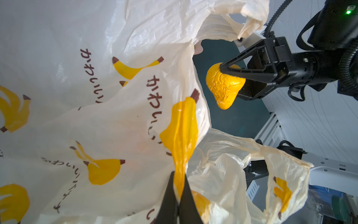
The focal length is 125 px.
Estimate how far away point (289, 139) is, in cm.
60.6
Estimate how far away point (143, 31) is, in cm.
13.4
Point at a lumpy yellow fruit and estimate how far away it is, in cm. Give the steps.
Position in the image: (223, 87)
Endpoints: (206, 76), (236, 95)
Span in the image = √((236 - 206)² + (95 - 76)²) = 36 px
Actual span ≈ 6.6 cm
Depth = focal length · actual span / span in the image = 125 · 6.6 / 36 = 22.9 cm
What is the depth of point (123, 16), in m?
0.127
